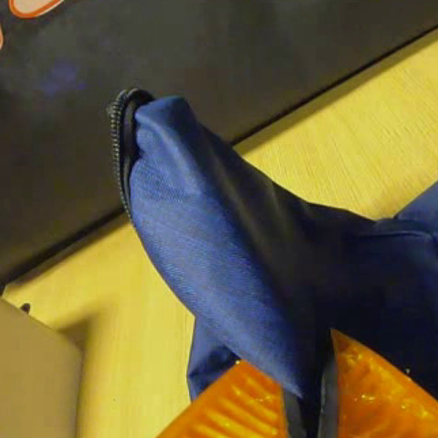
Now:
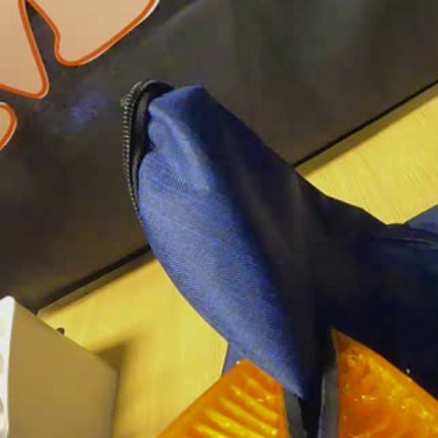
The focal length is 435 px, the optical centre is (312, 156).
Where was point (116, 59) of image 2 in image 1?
[74, 9]
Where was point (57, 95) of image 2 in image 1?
[12, 50]
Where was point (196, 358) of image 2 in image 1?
[161, 334]
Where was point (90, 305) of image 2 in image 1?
[54, 279]
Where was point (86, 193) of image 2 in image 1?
[45, 158]
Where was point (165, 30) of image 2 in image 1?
out of view
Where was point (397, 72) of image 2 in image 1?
[376, 26]
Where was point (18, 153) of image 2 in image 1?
out of view
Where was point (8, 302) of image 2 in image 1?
out of view
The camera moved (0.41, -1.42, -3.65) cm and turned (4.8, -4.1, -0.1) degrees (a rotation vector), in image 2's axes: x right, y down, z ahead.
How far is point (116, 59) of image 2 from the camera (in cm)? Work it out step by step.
In image 1: (74, 9)
Lens distortion: too large to triangulate
Depth by eye ≈ 46.2 cm
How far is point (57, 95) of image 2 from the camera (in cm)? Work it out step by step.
In image 1: (12, 50)
Lens distortion: too large to triangulate
Depth by eye ≈ 45.8 cm
